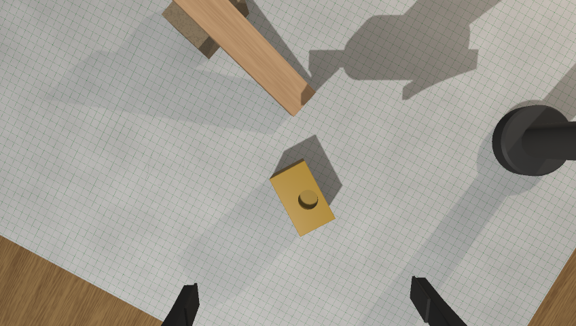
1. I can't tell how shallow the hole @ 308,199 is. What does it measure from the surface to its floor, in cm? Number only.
1
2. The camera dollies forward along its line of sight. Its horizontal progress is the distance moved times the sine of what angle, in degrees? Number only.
3
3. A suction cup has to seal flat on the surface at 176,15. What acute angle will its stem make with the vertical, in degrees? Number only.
0
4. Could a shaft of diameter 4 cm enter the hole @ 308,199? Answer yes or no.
No.
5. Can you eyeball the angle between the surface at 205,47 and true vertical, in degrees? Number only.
0
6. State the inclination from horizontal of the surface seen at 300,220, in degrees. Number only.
0
